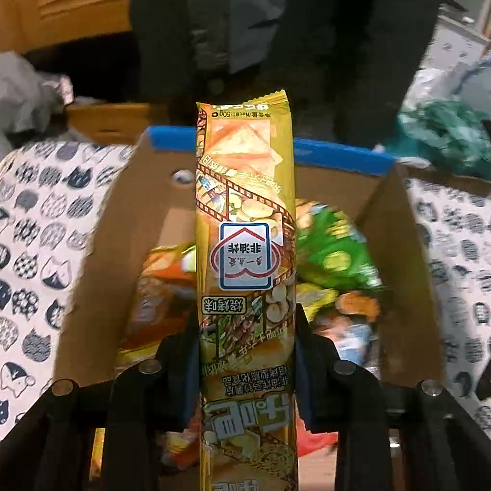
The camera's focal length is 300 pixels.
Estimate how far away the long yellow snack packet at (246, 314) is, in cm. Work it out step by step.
Real size ≈ 3.3 cm
Edge pixels: (197, 315), (295, 314)
Apparent size = √((295 - 197)² + (315 - 314)²) = 98 px
Distance from the camera = focal length × real size / apparent size = 300 × 3.3 / 98 = 10.1 cm
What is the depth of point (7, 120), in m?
0.47
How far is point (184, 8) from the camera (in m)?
0.38
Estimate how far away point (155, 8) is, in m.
0.39
